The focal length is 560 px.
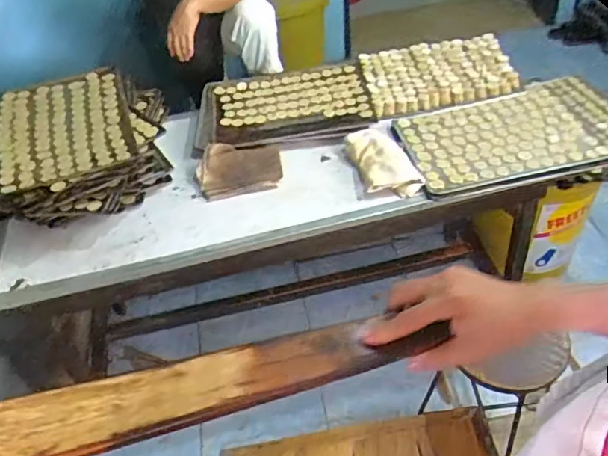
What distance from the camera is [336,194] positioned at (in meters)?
1.37

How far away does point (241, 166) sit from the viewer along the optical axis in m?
1.47

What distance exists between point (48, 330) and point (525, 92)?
1.42 metres

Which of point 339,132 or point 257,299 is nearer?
point 339,132

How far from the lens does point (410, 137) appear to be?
4.911 ft

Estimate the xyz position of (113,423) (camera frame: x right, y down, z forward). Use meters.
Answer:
(-0.164, 0.168, 0.481)

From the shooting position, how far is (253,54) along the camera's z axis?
1851mm

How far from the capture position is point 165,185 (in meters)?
1.47

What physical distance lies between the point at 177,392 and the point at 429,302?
244 millimetres

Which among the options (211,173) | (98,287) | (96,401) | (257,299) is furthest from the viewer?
(257,299)

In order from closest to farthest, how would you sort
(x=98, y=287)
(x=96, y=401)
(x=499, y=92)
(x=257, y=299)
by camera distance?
(x=96, y=401)
(x=98, y=287)
(x=499, y=92)
(x=257, y=299)

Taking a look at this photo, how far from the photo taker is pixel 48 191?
124.5cm

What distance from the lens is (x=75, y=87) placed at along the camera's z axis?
1.52 metres

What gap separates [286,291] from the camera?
6.357 ft

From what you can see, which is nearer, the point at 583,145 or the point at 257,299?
the point at 583,145

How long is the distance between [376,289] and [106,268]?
1007mm

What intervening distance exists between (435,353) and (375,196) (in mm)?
834

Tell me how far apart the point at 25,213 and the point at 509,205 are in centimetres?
118.2

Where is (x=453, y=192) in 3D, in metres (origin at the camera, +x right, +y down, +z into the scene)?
(0.352, -0.084, 1.322)

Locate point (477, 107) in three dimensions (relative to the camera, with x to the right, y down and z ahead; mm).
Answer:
(488, -339, 1574)

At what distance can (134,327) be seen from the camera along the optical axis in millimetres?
1864

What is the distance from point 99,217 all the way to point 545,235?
1.37 m

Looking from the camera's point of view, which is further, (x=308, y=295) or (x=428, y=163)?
(x=308, y=295)
